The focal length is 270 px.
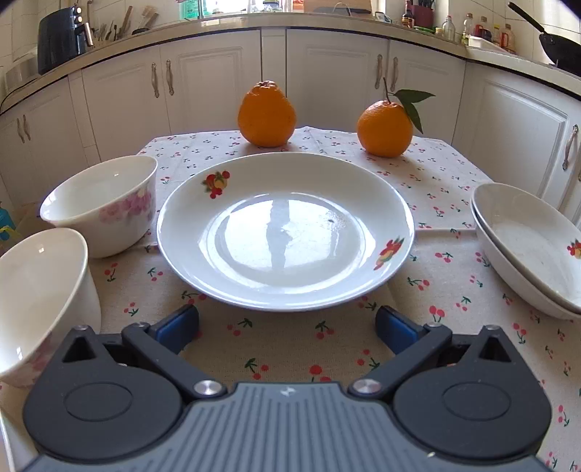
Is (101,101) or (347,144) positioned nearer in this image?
(347,144)

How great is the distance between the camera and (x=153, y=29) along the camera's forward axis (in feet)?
2.06

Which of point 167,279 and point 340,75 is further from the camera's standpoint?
point 340,75

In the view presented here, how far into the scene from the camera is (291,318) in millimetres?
155

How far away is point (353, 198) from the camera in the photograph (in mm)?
228

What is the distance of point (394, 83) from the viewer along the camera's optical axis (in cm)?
85.5

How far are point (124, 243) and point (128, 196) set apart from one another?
41mm

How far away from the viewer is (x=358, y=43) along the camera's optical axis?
0.76 metres

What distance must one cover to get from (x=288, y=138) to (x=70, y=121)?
44.32 inches

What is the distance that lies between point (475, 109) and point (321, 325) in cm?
114.9

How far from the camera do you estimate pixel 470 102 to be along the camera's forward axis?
2.679ft

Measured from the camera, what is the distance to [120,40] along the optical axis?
62.3cm

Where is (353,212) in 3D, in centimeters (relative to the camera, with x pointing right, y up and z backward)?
(5.5, 2.7, -22.3)

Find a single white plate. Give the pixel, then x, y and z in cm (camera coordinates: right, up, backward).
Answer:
(287, 232), at (0.0, 0.9, -21.0)

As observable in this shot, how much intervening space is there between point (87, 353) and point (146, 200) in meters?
0.14

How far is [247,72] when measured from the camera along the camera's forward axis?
0.82 metres

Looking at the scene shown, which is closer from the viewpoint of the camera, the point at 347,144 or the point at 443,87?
the point at 347,144

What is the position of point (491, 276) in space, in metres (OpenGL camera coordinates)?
(0.168, -0.027, -0.176)
